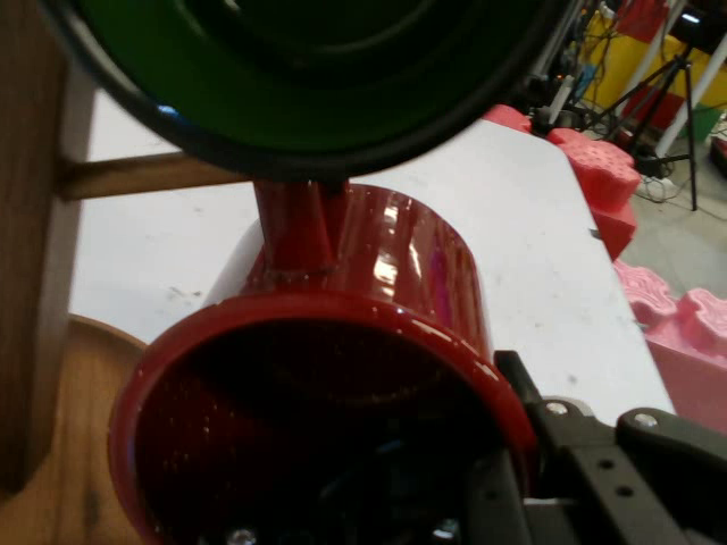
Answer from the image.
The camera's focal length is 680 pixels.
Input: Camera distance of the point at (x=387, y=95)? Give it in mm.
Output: around 131mm
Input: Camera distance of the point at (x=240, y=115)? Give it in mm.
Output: around 125mm
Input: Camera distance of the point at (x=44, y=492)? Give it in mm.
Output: around 242mm
